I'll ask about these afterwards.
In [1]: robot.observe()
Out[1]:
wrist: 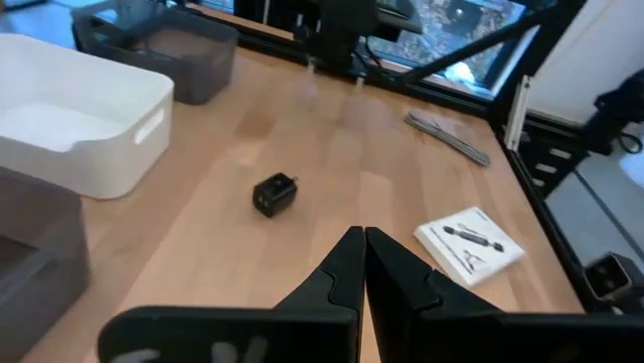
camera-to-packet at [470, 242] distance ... 15.2 in
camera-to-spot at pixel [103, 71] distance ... 14.5 in
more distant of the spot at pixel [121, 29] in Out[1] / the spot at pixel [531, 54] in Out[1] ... the spot at pixel [531, 54] in Out[1]
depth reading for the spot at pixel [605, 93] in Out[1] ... 26.8 in
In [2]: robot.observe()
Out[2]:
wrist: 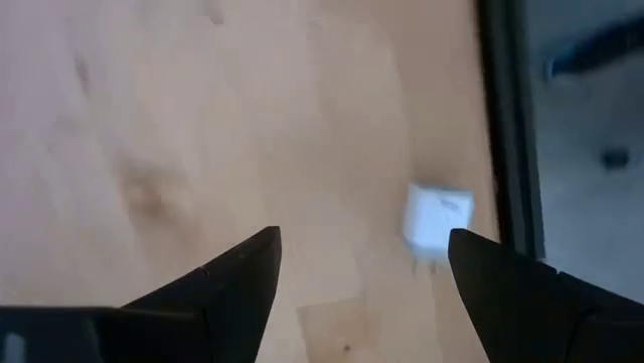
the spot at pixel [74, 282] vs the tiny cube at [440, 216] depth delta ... 1.4 in
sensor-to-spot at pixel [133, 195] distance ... 8.1 in
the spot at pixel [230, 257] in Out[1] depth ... 12.3 in
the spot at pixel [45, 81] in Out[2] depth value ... 7.6 in
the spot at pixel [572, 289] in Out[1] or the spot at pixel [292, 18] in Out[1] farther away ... the spot at pixel [292, 18] in Out[1]
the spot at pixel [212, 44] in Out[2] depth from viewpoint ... 7.4 in
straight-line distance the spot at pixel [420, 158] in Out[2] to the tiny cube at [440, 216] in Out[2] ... 1.6 in
